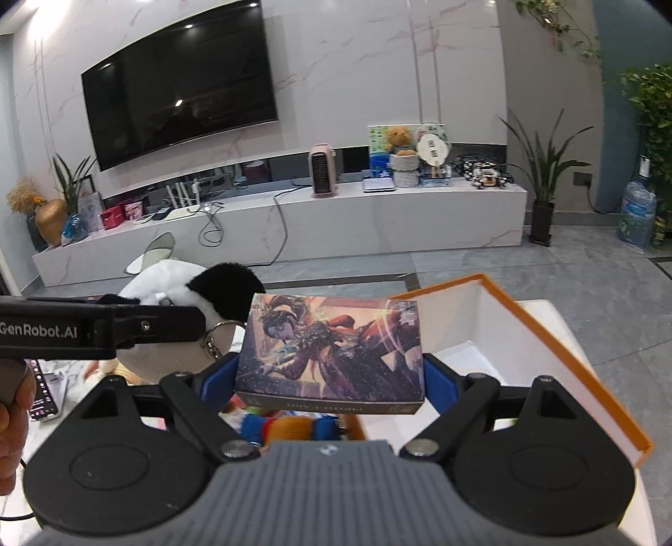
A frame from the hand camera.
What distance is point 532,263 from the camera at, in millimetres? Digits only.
1297
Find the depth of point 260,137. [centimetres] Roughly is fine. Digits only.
151
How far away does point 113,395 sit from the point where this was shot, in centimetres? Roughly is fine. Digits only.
7
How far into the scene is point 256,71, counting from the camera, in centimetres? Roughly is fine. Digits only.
123
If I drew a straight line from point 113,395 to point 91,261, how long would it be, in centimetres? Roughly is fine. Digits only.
226
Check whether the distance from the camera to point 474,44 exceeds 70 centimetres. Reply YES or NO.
YES
